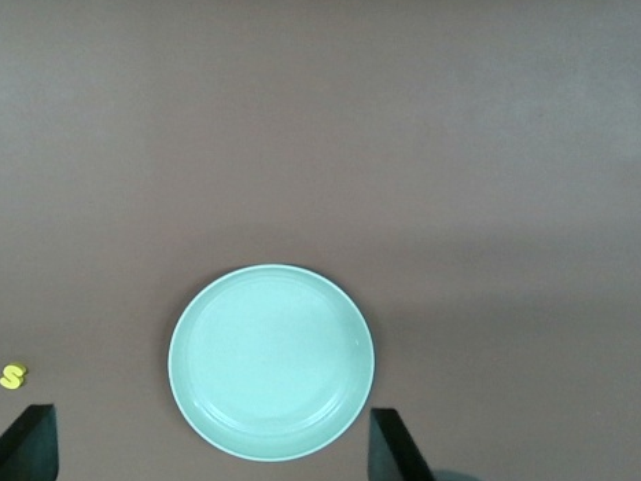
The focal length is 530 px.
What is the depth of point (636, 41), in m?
0.508
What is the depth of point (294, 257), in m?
0.525
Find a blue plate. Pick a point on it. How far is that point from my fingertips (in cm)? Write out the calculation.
Where the fingertips would meet: at (218, 419), depth: about 16.4 cm
Blue plate: at (272, 353), depth: about 53.2 cm
Ahead = object depth - fingertip depth = 53.2 - 16.4 = 36.8 cm
Right of the fingertips: about 3.0 cm
Down from the fingertips: about 6.8 cm
Straight-line distance = sqrt(ahead^2 + right^2 + down^2) = sqrt(36.8^2 + 3.0^2 + 6.8^2) = 37.5 cm
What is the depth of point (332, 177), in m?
0.516
